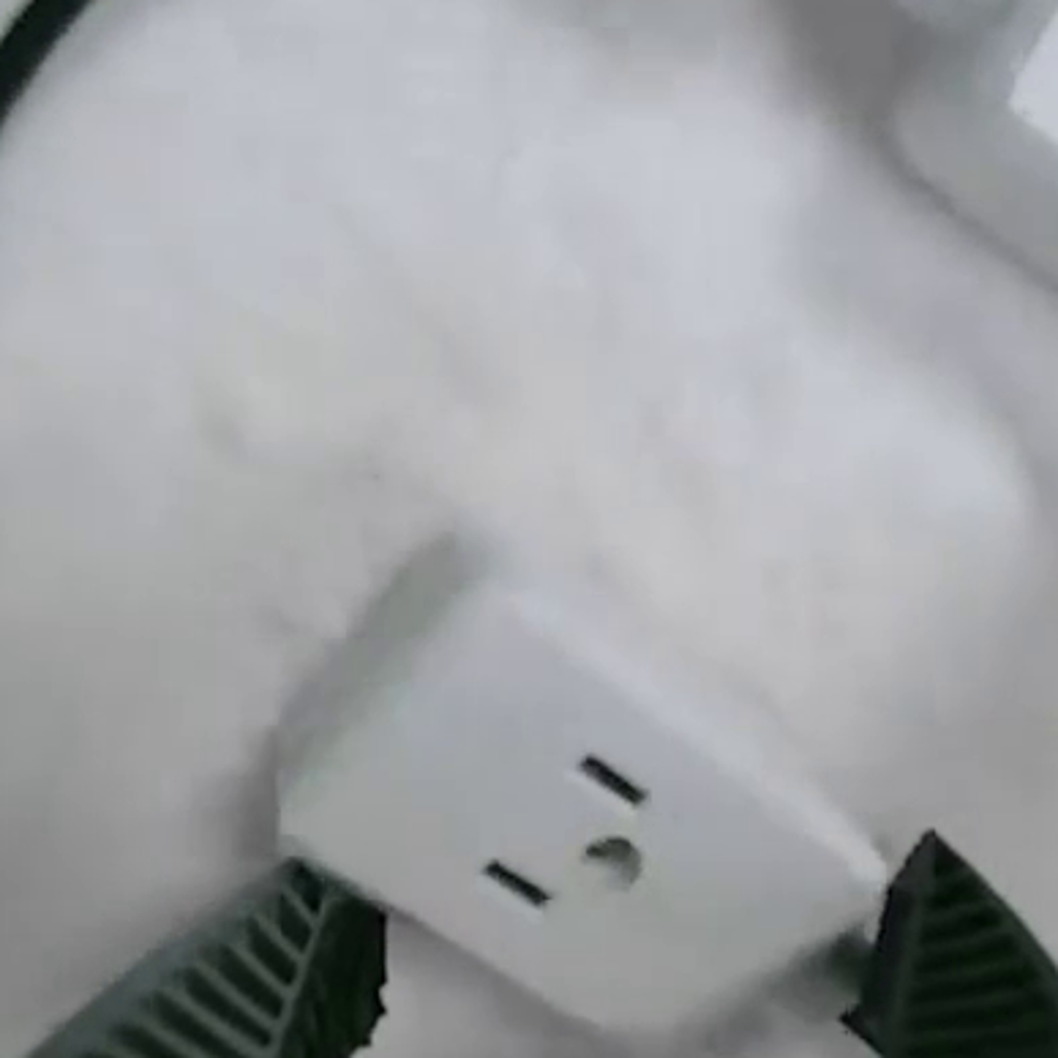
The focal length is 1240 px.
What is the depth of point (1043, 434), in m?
0.100
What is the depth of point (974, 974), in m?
0.093
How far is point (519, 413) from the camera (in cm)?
10.0
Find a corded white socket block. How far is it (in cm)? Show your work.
Position in the image: (519, 786)
Opposite edges: (327, 668), (811, 947)
Span in pixels = √((811 − 327)² + (947 − 668)²) = 559 px
Real span ≈ 5.0 cm
Depth = focal length × real span / span in pixels = 1240 × 5.0 / 559 = 11.1 cm
